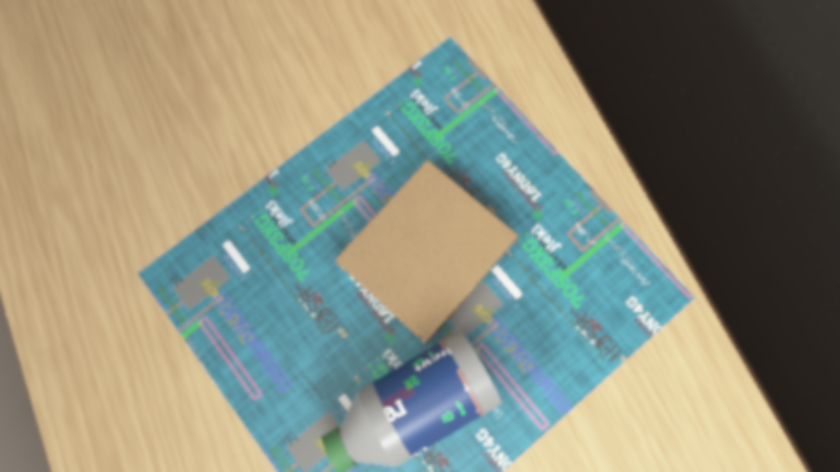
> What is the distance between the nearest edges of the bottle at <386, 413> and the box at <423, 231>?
roughly 0.6 centimeters
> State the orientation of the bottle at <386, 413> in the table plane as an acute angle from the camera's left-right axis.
roughly 29 degrees
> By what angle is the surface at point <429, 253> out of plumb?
roughly 90 degrees
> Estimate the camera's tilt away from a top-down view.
roughly 12 degrees
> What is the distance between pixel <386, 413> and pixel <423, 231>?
roughly 14.5 centimeters
